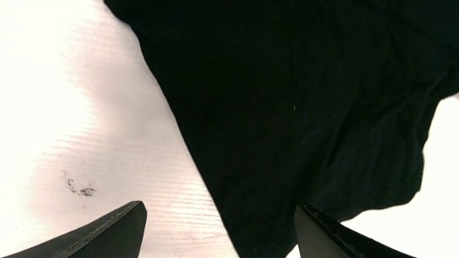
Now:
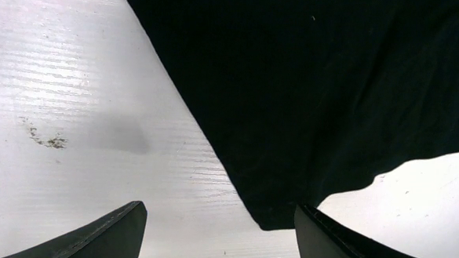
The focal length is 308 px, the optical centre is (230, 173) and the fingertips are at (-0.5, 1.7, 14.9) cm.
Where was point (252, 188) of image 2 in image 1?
[240, 232]
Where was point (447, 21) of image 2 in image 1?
[386, 114]
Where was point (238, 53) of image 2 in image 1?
[238, 130]
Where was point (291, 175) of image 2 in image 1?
[273, 221]
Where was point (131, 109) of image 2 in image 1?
[151, 167]
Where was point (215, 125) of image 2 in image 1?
[216, 181]
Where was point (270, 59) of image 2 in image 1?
[261, 135]
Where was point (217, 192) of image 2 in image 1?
[212, 235]
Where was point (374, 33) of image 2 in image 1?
[337, 118]
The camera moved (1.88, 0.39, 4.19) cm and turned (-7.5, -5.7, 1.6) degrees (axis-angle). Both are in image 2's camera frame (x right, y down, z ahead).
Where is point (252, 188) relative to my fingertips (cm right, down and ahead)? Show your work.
In image 1: (240, 232)
Lens distortion: small
Without the rotation = (240, 232) rotated by (7.5, 5.7, -1.6) degrees = (272, 191)
Shift in x = 272 - 252 = 20 px
Pixels from centre = 272 - 230 = 42 px
Depth = (focal length · move right - pixels from centre · move ahead) / shift = (308 · 1.88 - 42 · 4.19) / 20 = (579.04 - 175.98) / 20 = 403.06 / 20 = 20.2 cm
Right of the camera = (x - centre x) · depth / focal length = (252 - 230) · 20.2 / 308 = 1.4 cm
Down from the camera = (y - centre y) · depth / focal length = (188 - 173) · 20.2 / 308 = 1.0 cm
From the fingertips = (right, down, depth) - fingertips = (1.4, 1.0, 20.2) - (-0.5, 1.7, 14.9) = (1.9, -0.7, 5.3) cm
Would the fingertips close on that exact spot? no
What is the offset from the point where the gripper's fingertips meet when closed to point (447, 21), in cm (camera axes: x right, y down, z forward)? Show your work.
In image 1: (386, 114)
Lens distortion: small
Without the rotation = (386, 114) rotated by (7.5, 5.7, -1.6) degrees = (431, 61)
Shift in y = 61 - 21 = 40 px
Pixels from centre = 61 - 173 = -112 px
Depth = (focal length · move down - pixels from centre · move ahead) / shift = (308 · 0.39 - (-112) · 4.19) / 40 = (120.12 - (-469.28)) / 40 = 589.4 / 40 = 14.7 cm
Right of the camera ≈ 10.5 cm
Down from the camera ≈ -7.4 cm
From the fingertips = (right, down, depth) - fingertips = (10.5, -7.4, 14.7) - (-0.5, 1.7, 14.9) = (11.0, -9.1, -0.2) cm
Would the fingertips close on that exact spot? no
